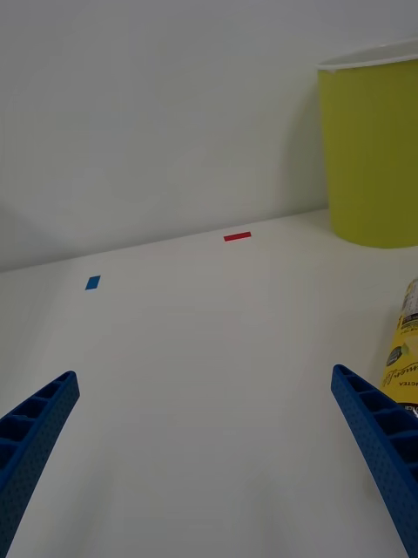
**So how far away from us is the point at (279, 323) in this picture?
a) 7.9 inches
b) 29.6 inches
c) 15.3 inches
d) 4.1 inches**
c

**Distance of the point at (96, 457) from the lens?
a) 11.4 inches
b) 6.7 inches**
a

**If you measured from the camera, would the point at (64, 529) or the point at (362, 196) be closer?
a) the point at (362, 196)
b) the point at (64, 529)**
b

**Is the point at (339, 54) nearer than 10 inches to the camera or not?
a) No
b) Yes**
a

